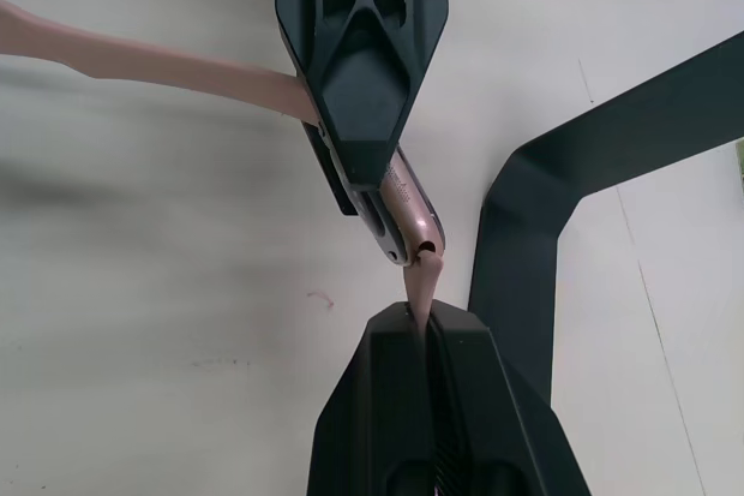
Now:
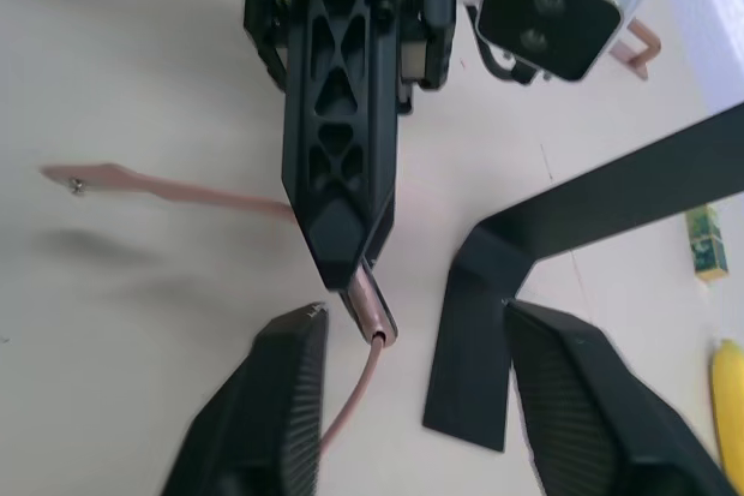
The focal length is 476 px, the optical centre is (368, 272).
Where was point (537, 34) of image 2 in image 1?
out of view
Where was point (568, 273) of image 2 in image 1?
[613, 212]
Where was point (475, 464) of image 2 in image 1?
hidden
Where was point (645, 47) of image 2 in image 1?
out of view
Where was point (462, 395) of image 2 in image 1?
[502, 355]
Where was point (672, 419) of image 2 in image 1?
on the gripper
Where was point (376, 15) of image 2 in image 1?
out of view
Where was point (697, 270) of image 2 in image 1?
out of view
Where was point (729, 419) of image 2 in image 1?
out of view
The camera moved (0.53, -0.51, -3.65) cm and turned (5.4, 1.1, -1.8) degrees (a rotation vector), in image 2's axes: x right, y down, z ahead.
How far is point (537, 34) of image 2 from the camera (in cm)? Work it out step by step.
Match in image 1: out of view, so can't triangulate
Depth ≈ 14.4 cm
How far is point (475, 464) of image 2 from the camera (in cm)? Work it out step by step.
Match in image 1: hidden, so can't triangulate
Depth ≈ 24.1 cm
